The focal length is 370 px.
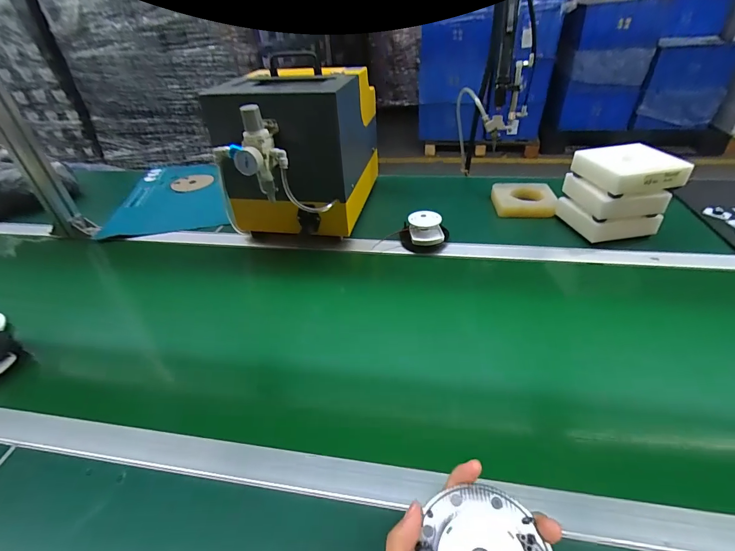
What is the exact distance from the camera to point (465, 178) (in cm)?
105.5

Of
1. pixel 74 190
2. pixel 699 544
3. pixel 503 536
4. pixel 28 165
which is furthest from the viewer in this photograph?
pixel 74 190

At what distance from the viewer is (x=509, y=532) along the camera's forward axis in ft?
0.857

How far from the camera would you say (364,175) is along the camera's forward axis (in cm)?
84.0

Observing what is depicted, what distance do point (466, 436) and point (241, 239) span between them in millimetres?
793

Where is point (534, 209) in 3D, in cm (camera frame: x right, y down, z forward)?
(34.9, -13.9, 77.1)

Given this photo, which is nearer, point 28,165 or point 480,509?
point 480,509

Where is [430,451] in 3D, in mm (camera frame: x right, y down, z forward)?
(165, 460, 965)

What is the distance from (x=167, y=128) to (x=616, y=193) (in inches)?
91.76

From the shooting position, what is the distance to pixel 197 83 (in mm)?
2008

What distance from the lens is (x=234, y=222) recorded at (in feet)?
2.521

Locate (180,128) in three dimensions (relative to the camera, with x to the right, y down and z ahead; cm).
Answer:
(-110.4, -86.9, 217.9)

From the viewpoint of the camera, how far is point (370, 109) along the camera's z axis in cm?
82.2

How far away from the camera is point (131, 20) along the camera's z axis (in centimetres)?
191.3

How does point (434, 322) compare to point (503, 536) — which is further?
point (434, 322)

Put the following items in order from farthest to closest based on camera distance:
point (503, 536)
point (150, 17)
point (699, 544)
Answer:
point (150, 17)
point (699, 544)
point (503, 536)

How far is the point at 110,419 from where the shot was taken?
39.62 inches

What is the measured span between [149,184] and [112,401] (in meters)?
0.615

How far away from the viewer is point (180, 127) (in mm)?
2177

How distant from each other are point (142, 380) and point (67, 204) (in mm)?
530

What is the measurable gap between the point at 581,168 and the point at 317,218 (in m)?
0.507

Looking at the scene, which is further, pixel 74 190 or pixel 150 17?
pixel 150 17

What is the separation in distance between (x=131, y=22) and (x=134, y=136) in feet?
2.055
